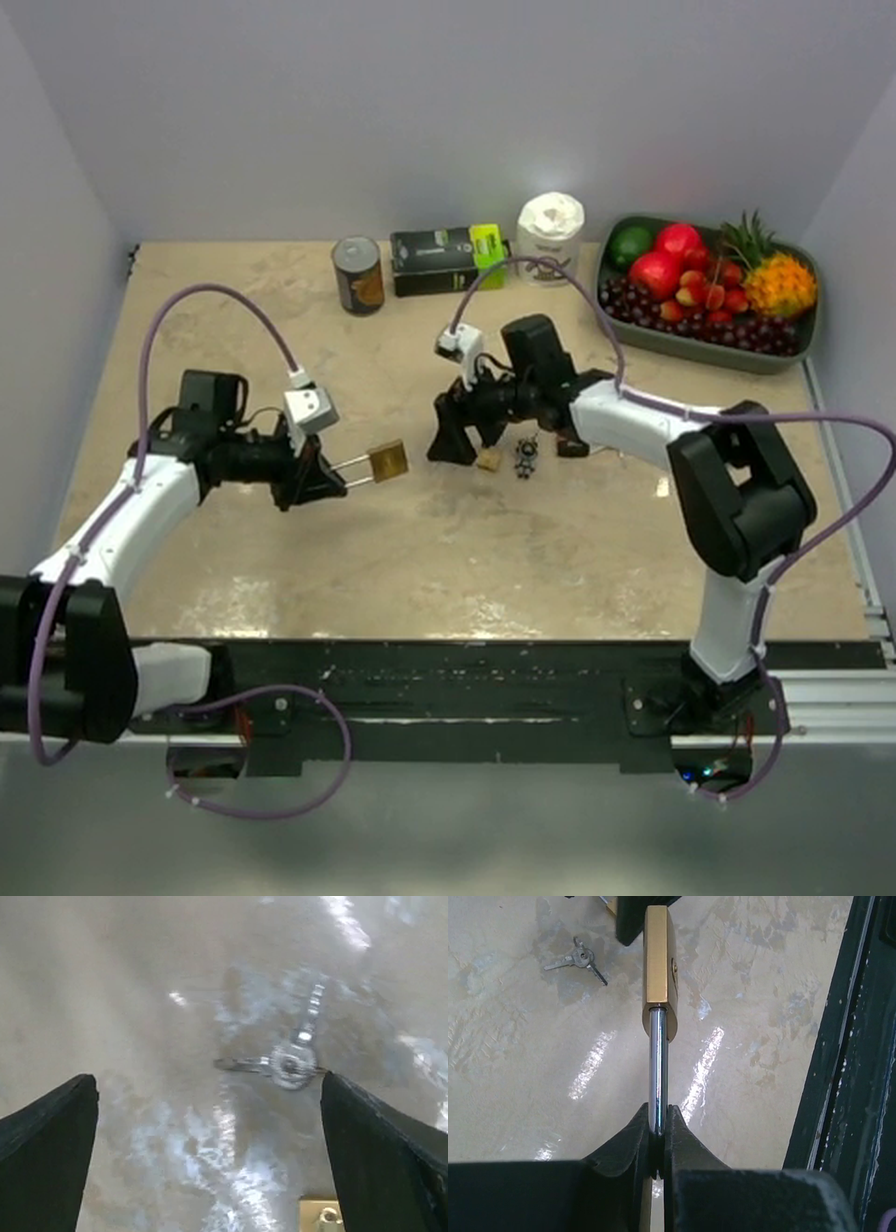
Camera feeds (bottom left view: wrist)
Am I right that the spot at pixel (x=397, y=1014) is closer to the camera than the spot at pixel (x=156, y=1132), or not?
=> Yes.
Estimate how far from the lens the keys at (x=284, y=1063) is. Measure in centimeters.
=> 21.1cm.
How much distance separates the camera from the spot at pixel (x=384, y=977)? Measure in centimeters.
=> 19.9cm.
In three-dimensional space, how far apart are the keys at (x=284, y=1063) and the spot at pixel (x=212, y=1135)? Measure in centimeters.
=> 4.6cm.
